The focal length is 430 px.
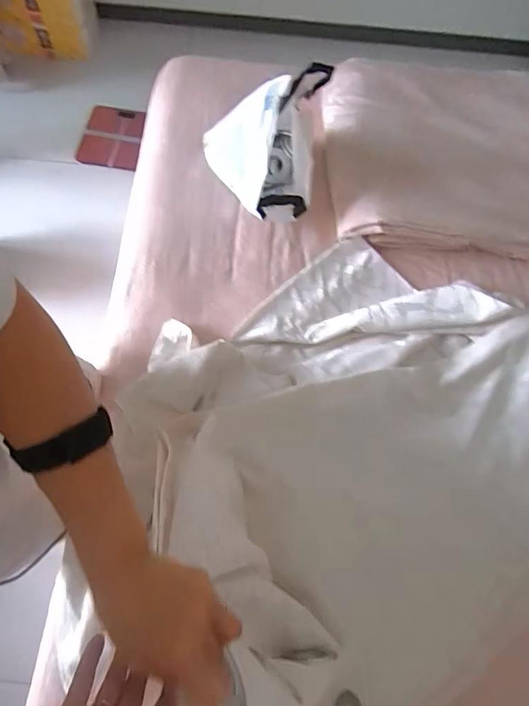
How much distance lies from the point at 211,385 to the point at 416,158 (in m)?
0.66

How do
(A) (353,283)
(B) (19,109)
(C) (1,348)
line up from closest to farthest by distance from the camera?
(C) (1,348)
(A) (353,283)
(B) (19,109)

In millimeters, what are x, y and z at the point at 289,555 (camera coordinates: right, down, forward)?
(39, 346, 754)

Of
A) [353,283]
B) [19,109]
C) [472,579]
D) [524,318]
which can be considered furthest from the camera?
[19,109]

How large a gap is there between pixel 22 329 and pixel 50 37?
67.06 inches

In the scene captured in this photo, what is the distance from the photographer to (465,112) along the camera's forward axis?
1.00 meters

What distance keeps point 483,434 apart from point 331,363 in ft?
0.95

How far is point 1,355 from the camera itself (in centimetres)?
26.6

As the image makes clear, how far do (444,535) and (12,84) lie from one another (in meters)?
1.89

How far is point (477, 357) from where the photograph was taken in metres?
0.83

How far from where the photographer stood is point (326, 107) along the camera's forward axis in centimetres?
97.9

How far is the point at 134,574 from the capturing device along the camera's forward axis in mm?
307

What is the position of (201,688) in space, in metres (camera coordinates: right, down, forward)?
(-0.044, 0.227, 0.294)

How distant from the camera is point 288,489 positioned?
29.49 inches

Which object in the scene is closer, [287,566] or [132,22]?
[287,566]

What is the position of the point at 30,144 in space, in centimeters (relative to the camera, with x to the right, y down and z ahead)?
(-85.6, -76.0, 148.7)

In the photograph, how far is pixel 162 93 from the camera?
1.03 meters

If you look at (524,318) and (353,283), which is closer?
(524,318)

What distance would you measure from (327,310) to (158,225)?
1.395 ft

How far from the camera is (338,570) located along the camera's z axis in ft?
2.49

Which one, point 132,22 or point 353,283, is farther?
point 132,22

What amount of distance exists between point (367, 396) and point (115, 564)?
56.6 cm

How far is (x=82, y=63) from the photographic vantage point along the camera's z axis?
148.4 cm
